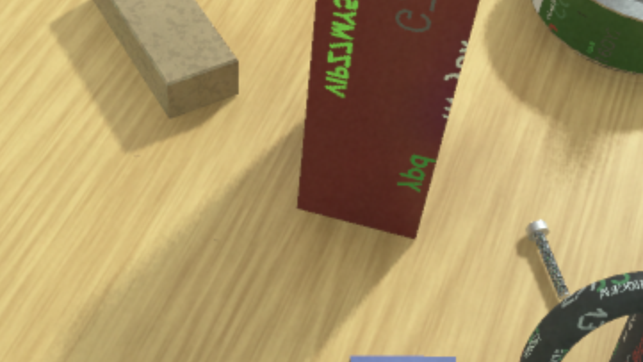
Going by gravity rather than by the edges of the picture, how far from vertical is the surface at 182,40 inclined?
about 90°
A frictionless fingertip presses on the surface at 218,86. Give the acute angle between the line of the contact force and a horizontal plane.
about 0°
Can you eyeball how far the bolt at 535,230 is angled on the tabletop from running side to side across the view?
about 77°
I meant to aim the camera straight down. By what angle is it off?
about 38°
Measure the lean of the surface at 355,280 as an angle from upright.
about 90°
